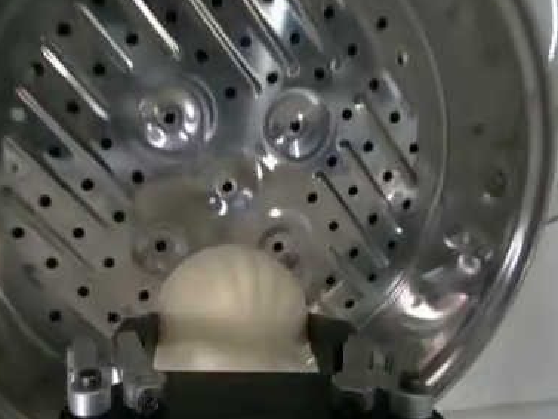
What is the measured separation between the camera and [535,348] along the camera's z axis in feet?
2.032

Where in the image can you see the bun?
(233, 307)

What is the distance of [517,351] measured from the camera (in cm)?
61.0

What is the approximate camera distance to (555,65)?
49.8 cm

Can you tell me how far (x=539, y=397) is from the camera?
64.2cm

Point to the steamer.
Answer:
(221, 144)

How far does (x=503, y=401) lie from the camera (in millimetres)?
625
